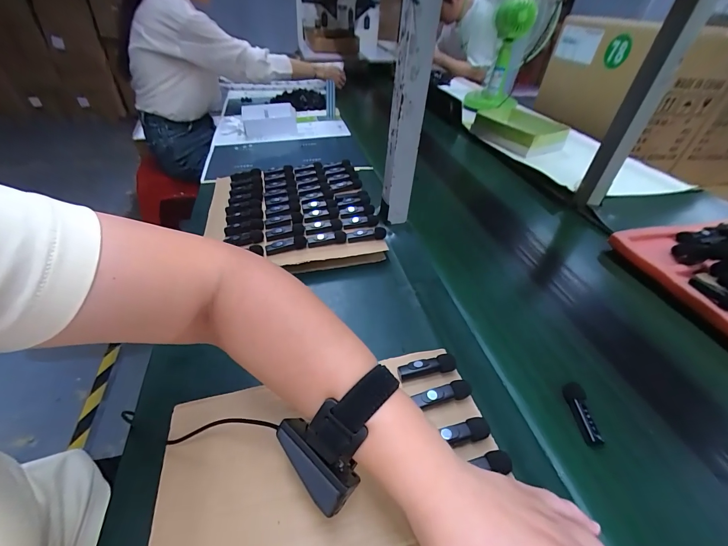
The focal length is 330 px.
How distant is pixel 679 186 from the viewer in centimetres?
78.9

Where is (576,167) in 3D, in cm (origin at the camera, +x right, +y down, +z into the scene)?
(64.6, -31.9, 98.8)

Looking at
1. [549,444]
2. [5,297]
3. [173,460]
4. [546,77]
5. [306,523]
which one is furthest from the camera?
[546,77]

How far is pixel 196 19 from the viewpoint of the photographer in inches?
38.58

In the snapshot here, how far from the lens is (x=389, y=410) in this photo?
21.3 centimetres

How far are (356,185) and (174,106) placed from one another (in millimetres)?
855

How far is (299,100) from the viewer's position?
46.15 inches

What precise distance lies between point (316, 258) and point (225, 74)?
0.95 metres

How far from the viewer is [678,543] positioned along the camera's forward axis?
0.932 feet

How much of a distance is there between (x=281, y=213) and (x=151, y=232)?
0.38 meters

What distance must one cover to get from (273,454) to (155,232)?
215 millimetres

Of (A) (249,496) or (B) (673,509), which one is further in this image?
(B) (673,509)

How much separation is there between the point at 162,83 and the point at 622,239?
132.1 cm

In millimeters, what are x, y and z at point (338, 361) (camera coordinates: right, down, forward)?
(-18, 61, 226)

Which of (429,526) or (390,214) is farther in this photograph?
(390,214)

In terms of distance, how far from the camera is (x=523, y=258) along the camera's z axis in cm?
80.7

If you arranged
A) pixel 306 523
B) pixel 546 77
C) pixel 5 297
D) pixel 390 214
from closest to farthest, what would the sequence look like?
1. pixel 5 297
2. pixel 306 523
3. pixel 390 214
4. pixel 546 77

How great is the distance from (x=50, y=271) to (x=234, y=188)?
21.88 inches

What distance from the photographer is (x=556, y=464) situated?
0.33m

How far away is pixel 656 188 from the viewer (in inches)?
29.96

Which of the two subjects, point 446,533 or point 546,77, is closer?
point 446,533

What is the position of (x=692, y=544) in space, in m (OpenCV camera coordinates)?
(0.286, 0.236, 0.284)

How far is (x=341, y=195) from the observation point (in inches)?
24.67
